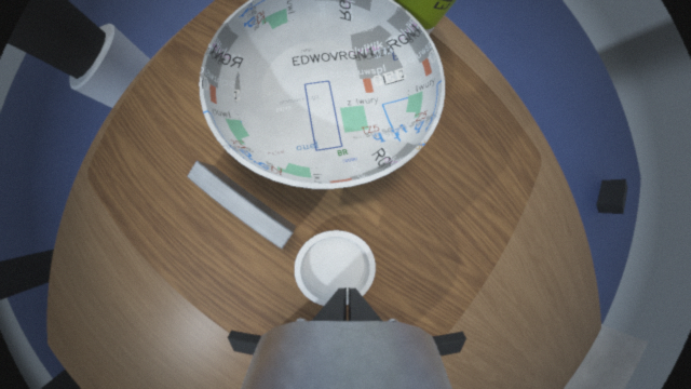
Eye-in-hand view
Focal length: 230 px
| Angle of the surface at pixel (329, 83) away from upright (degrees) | 90 |
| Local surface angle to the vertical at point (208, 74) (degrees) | 8 |
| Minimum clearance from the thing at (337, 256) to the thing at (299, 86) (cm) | 3.6 |
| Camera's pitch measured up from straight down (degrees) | 8 |
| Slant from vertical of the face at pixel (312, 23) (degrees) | 53 |
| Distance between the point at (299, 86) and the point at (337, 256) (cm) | 13.1 |
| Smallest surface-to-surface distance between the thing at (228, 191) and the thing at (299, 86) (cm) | 1.9 |
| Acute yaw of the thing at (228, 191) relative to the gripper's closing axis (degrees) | 34 |
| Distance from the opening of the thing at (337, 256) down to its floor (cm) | 0.9 |
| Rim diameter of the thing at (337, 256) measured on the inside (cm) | 5.0 |
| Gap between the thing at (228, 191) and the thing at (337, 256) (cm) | 1.1 |
